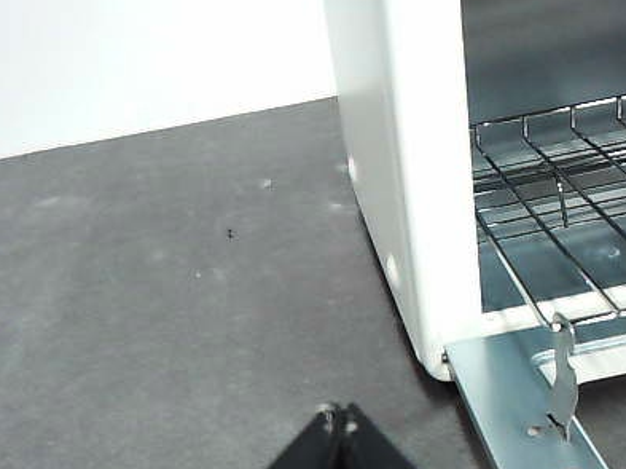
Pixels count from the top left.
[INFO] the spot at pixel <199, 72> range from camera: 28.3 in
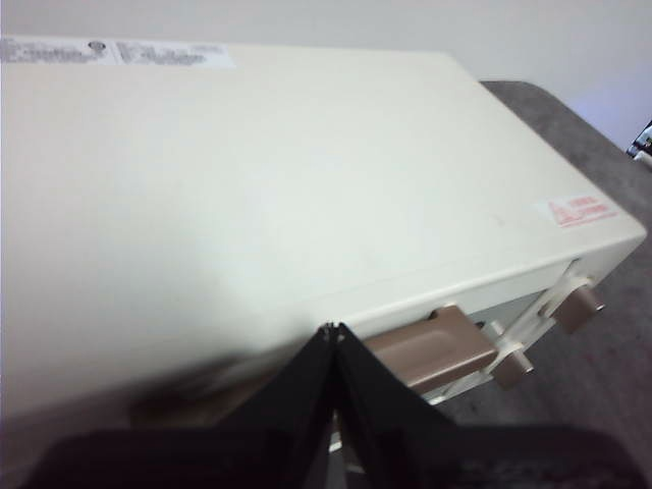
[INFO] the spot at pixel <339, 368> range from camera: 4.2 in
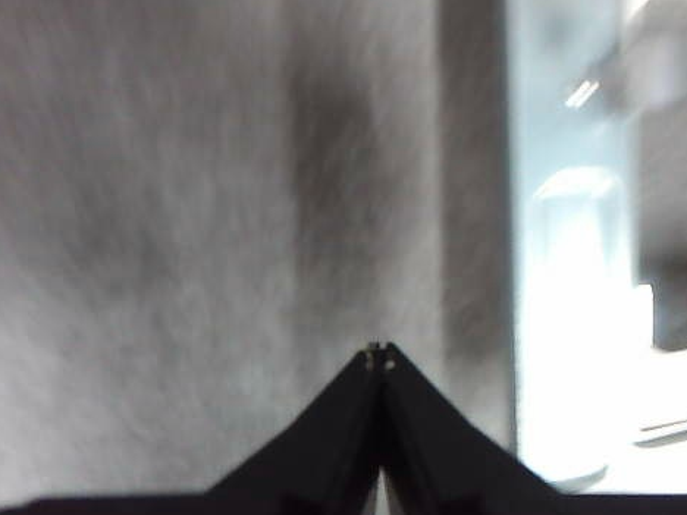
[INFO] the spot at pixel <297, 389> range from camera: 7.2 in
